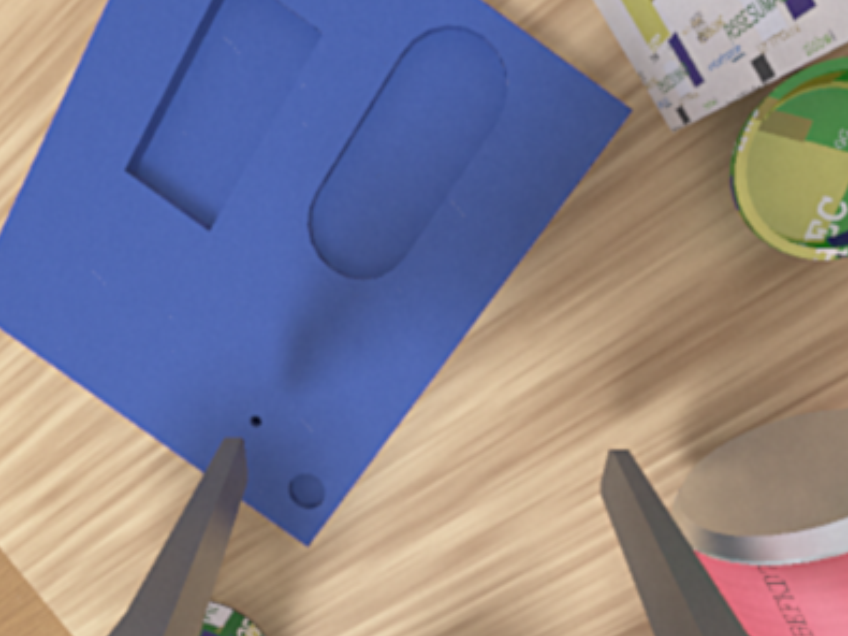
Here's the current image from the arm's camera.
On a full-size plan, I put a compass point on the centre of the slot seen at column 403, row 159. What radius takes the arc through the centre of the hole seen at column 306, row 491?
approx. 112 mm
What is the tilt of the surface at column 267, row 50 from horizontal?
approx. 0°
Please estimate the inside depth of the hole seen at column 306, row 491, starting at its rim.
approx. 4 mm
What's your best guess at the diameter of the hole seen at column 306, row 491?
approx. 13 mm
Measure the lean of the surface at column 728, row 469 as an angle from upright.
approx. 0°
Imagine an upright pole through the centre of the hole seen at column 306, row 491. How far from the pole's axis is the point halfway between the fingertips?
approx. 48 mm
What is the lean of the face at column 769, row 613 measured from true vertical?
approx. 44°
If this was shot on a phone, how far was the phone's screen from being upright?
approx. 80°
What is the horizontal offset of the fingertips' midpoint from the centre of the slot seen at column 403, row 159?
approx. 85 mm
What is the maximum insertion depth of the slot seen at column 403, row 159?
approx. 5 mm
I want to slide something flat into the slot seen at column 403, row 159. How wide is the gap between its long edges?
approx. 34 mm
